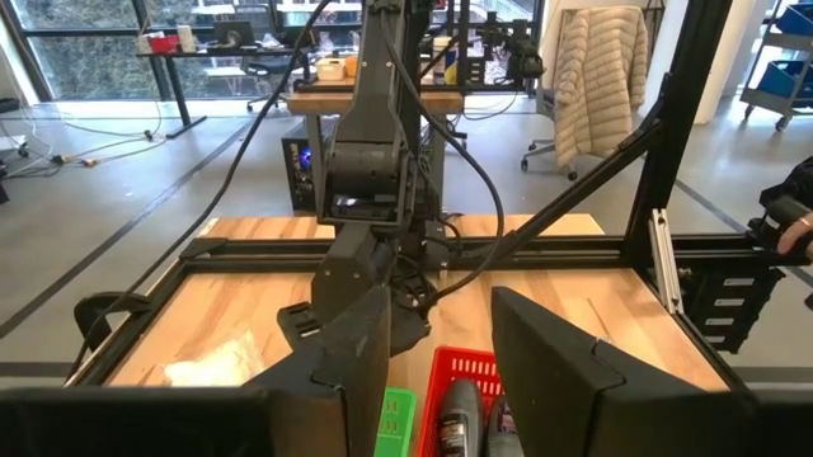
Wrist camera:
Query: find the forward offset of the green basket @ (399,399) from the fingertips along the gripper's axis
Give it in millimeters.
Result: 221 millimeters
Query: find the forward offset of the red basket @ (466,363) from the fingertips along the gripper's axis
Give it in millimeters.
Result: 273 millimeters
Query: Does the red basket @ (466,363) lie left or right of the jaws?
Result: right
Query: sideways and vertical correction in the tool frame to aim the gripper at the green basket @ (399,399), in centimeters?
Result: left 2.0 centimeters, down 23.1 centimeters
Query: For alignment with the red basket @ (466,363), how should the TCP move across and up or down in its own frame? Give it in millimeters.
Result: right 51 millimeters, down 230 millimeters
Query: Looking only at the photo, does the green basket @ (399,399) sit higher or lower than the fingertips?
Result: lower
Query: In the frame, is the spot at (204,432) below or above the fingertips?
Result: below
